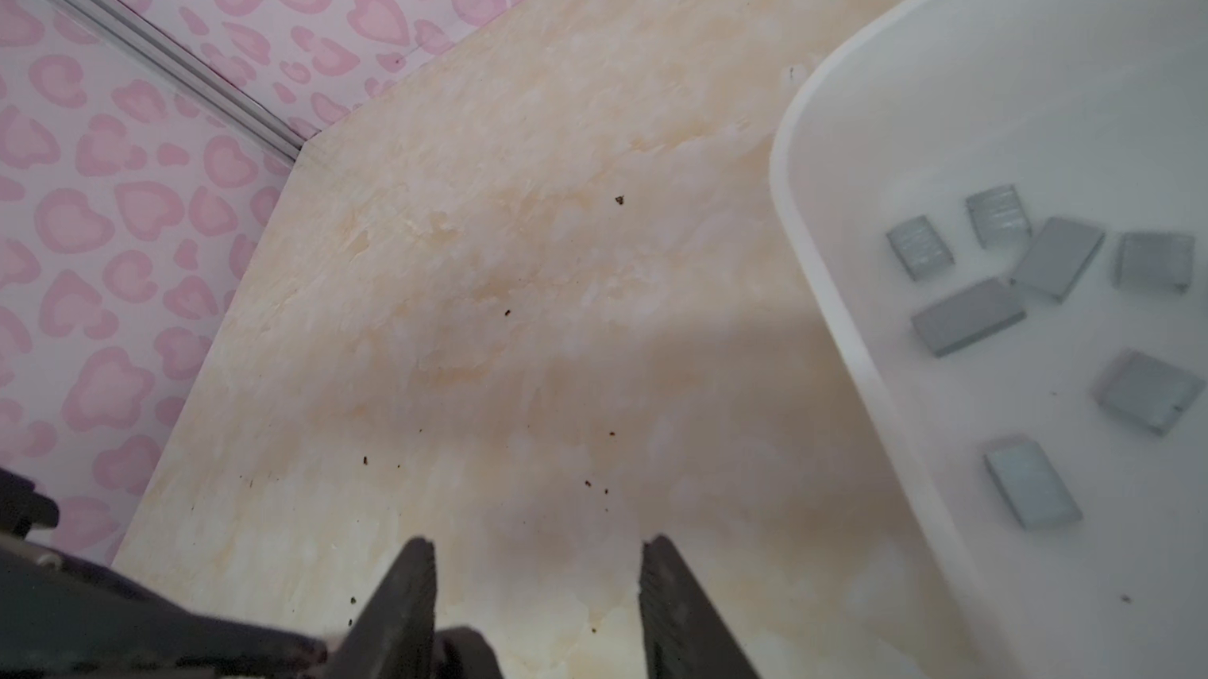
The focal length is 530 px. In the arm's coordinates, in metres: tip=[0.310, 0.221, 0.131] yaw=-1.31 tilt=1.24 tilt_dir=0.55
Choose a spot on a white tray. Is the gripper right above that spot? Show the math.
White tray: at (1086, 71)
Going straight down, the gripper lands at: (773, 627)
Offset right in the picture ≈ 0.145 m
Offset up in the picture ≈ 0.133 m
Picture right, in the arm's axes = (cos(yaw), sin(yaw)) = (cos(-1.31), sin(-1.31)) = (0.258, -0.966)
Picture up, in the arm's axes = (-sin(yaw), cos(yaw)) = (0.966, 0.258)
Move = offset right × picture right + offset up × picture up = 0.145 × (0.258, -0.966) + 0.133 × (0.966, 0.258) = (0.166, -0.106) m
Goal = tip + move = (0.310, 0.221) + (0.166, -0.106) = (0.476, 0.115) m
Length of the move = √(0.166² + (-0.106)²) = 0.197 m
Lined up (within 0.02 m)? 0.197 ≥ 0.02, so no
